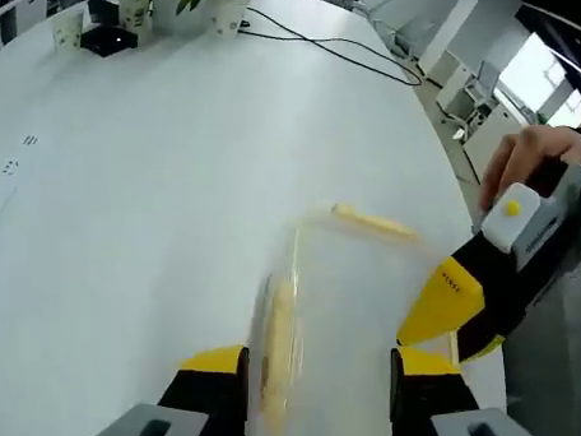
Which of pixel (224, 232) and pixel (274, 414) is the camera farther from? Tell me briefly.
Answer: Farther: pixel (224, 232)
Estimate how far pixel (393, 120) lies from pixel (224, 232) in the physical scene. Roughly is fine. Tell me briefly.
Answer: Looks like 37 cm.
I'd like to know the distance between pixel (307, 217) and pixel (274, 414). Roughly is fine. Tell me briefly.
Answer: Just about 17 cm.
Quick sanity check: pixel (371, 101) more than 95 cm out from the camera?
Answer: No.
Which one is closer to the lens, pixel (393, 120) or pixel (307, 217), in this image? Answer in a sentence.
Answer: Pretty sure it's pixel (307, 217).
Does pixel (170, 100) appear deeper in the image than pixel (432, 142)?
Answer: No.
